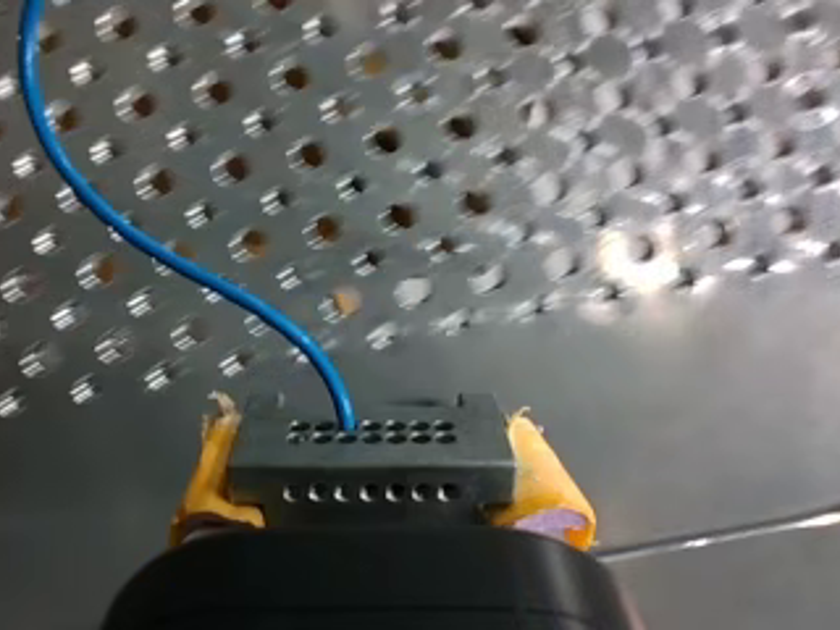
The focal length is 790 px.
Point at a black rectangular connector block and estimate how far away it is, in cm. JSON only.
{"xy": [418, 468], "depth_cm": 10.9}
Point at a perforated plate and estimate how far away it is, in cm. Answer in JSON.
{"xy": [560, 198], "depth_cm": 20.5}
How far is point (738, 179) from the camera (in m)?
0.20
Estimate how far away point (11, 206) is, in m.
0.20
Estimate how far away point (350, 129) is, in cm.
20.3
